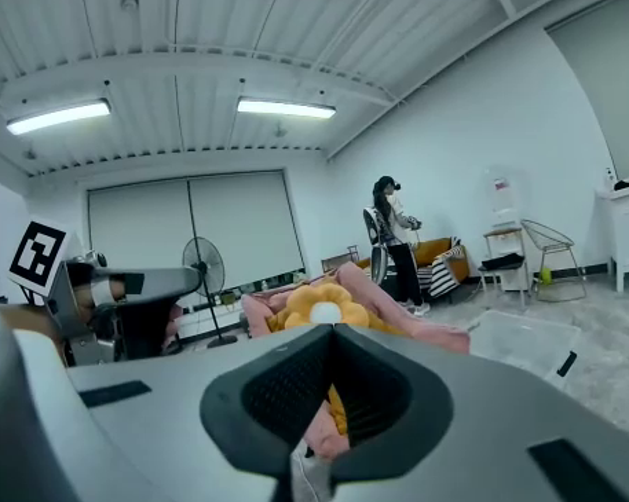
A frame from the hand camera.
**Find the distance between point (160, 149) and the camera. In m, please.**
2.578 metres.

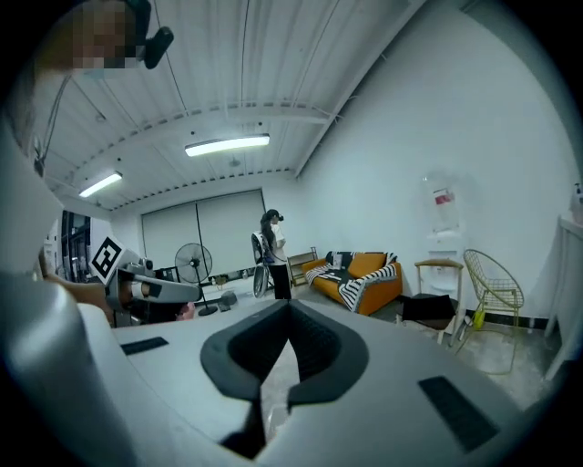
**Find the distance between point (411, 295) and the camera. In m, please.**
1.230 metres.

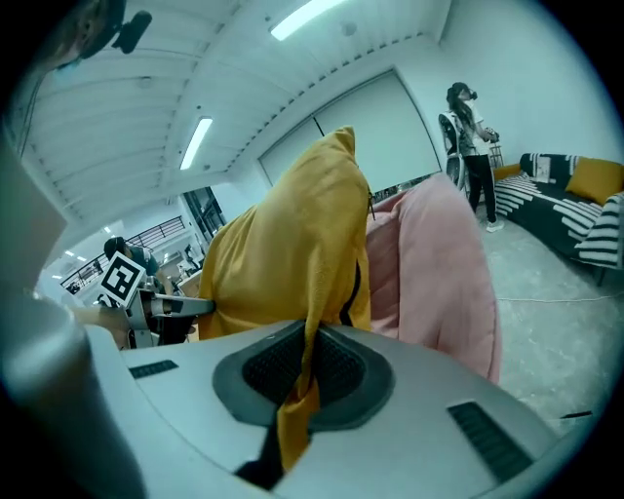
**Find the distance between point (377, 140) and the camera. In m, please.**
2.146 metres.

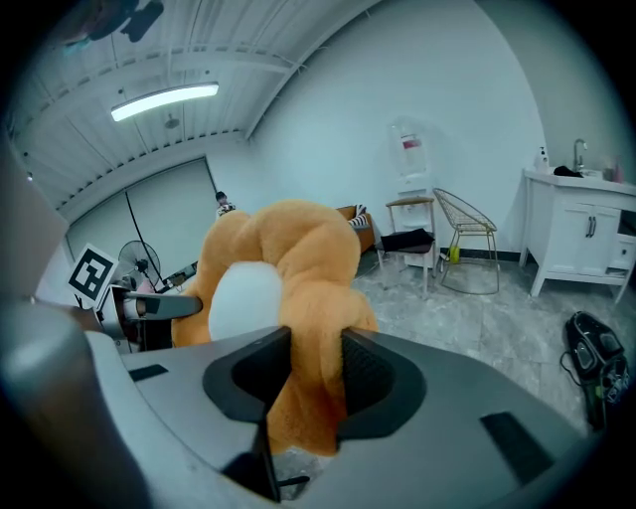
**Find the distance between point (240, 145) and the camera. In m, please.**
2.682 metres.

